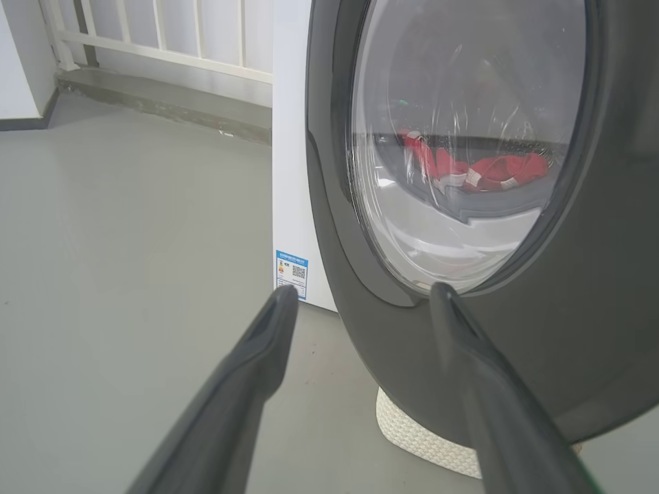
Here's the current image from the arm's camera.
* **deeper object, the spot at pixel (x=425, y=464) vs the white railing at pixel (x=163, y=33):** the white railing at pixel (x=163, y=33)
* **deeper object, the spot at pixel (x=403, y=446) vs the spot at pixel (x=85, y=348):** the spot at pixel (x=85, y=348)
* **deeper object, the spot at pixel (x=69, y=333) vs the spot at pixel (x=262, y=171):** the spot at pixel (x=262, y=171)
* **the spot at pixel (x=238, y=254) z distance from camera:** 35 in
